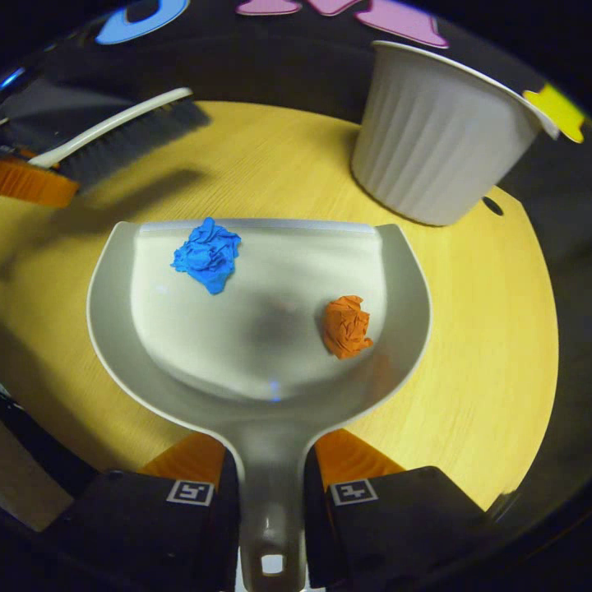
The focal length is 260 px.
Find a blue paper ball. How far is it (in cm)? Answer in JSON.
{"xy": [206, 253], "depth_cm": 16.0}
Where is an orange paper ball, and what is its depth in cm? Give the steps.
Position in the image: (346, 326)
Endpoints: (321, 330), (368, 324)
Apparent size = √((368 − 321)² + (330 − 324)²) = 47 px
Physical size ≈ 2.9 cm
Distance from the camera = focal length × physical size ÷ apparent size = 260 × 2.9 ÷ 47 = 16.0 cm
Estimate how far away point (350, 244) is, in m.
0.171
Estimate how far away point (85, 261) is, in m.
0.233
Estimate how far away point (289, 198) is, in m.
0.269
